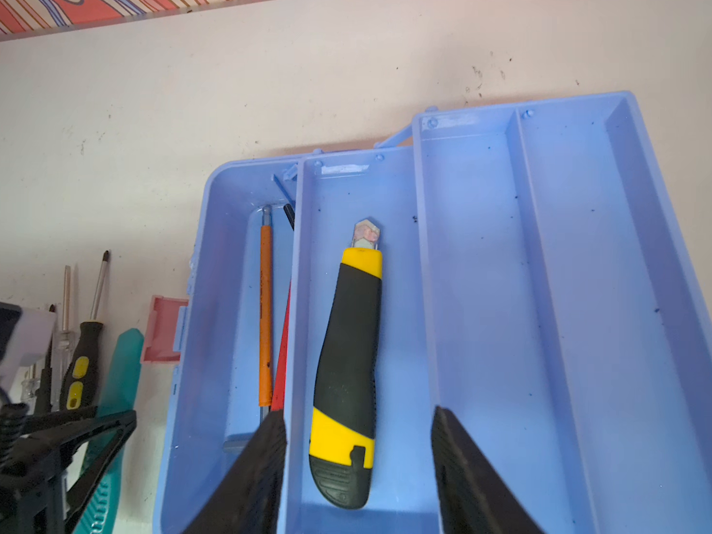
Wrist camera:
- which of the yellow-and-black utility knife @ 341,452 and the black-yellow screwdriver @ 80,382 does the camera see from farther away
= black-yellow screwdriver
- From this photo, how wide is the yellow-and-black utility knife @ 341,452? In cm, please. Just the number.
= 3.5
